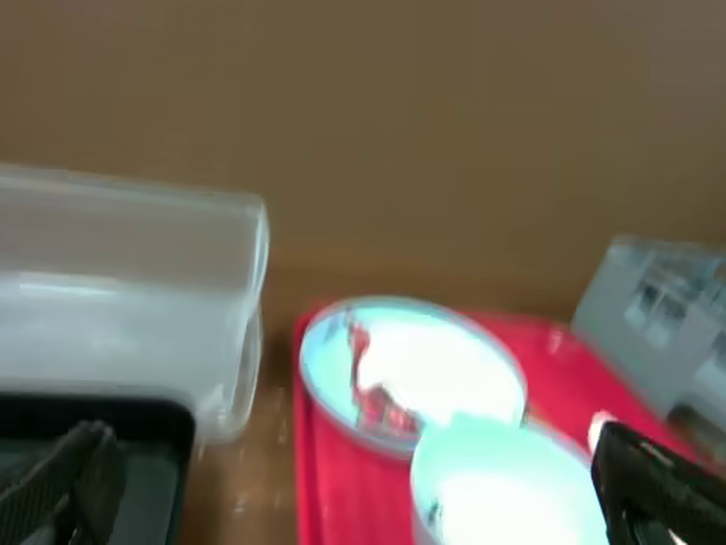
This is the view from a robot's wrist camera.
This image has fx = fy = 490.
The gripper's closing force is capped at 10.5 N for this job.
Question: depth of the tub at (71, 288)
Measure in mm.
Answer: 446 millimetres

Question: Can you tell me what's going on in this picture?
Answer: A blurry view from between dark gripper fingers shows a clear plastic bin on the left, a red tray holding pale rounded containers, and a grey object on the right, all in front of a plain brown background.

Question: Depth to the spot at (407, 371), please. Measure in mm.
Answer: 424 millimetres

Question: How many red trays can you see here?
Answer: One red tray

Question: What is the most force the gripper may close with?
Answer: The gripper may close with at most 10.5 N.

